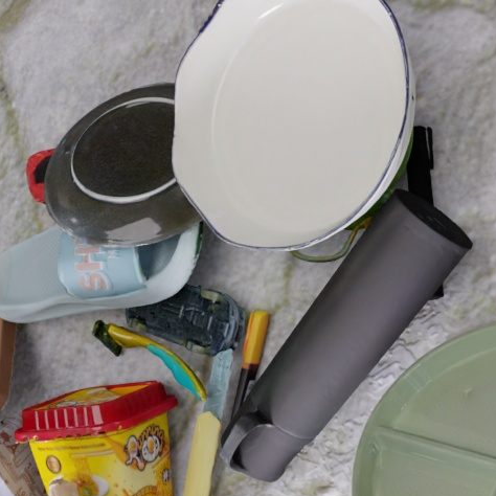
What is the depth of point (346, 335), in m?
0.680
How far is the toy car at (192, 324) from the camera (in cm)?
81.9
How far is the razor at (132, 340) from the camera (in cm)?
81.5
